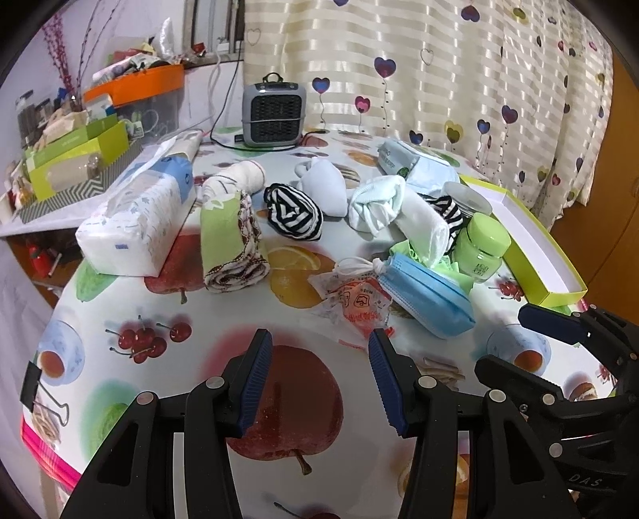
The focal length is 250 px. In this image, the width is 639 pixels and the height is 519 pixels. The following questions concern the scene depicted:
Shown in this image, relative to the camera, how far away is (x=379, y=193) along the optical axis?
0.243m

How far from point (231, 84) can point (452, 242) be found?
67.6 centimetres

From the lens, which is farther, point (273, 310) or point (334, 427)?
point (273, 310)

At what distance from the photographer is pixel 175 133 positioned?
528 millimetres

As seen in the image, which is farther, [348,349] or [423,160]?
[423,160]

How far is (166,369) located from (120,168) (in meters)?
0.469

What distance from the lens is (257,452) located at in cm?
11.6

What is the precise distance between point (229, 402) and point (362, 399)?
105 mm

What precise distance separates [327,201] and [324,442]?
0.721 feet

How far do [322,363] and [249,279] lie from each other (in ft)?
0.295

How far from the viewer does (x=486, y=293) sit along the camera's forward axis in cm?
22.4

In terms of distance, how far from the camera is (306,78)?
1.594 ft

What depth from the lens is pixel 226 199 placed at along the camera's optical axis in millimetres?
232

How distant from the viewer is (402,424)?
0.064 meters

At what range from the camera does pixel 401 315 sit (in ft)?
0.641

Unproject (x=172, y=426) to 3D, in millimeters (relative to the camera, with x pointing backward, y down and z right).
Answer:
(-60, 52, -50)

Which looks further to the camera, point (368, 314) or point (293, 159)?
point (293, 159)

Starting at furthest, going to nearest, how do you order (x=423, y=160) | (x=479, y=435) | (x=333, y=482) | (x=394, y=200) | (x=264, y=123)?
(x=264, y=123), (x=423, y=160), (x=394, y=200), (x=333, y=482), (x=479, y=435)

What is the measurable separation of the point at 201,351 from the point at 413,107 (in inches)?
29.36

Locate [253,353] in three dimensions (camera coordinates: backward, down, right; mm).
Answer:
(-93, 33, -26)

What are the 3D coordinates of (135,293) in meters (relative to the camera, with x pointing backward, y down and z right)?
(-0.180, 0.020, -0.168)

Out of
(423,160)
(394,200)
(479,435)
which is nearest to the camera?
(479,435)

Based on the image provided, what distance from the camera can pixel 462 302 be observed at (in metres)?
0.163
